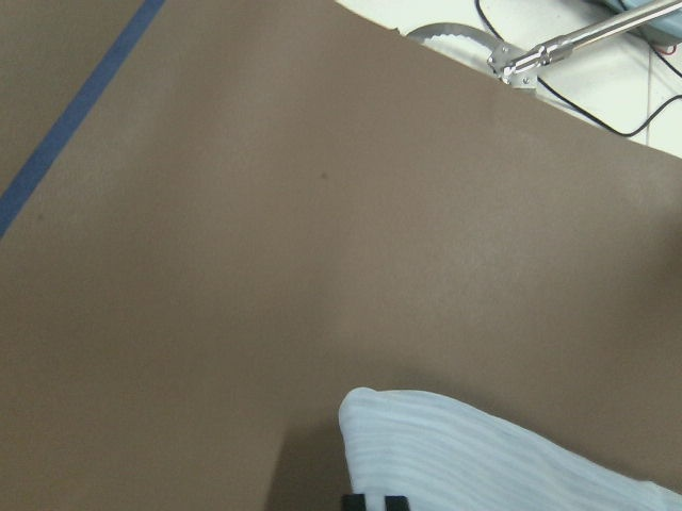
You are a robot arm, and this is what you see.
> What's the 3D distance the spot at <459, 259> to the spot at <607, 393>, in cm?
About 10.1 cm.
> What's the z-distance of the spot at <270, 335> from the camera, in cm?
About 21.9 cm.
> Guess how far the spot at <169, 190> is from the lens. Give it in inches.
About 9.1 in.
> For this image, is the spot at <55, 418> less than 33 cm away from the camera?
Yes.
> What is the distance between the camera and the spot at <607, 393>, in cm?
About 25.1 cm.
